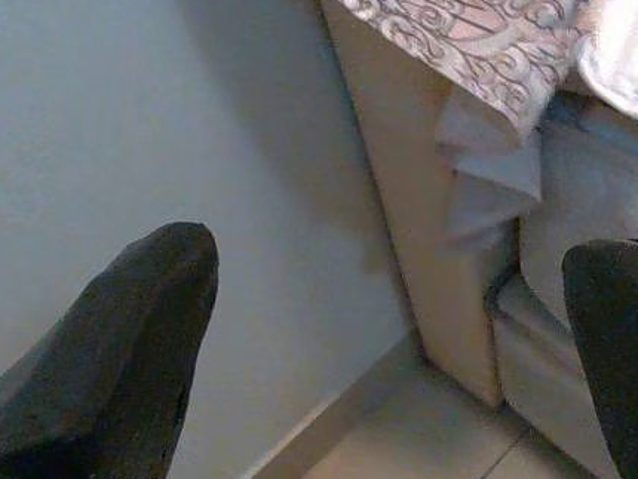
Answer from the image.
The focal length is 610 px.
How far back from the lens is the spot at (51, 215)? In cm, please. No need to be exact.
52cm
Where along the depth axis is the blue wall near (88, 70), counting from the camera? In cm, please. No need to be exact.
49cm
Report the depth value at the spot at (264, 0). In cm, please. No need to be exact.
54cm
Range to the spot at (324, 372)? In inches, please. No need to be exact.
34in
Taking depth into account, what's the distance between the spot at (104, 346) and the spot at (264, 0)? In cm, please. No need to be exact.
52cm
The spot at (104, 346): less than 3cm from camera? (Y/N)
N
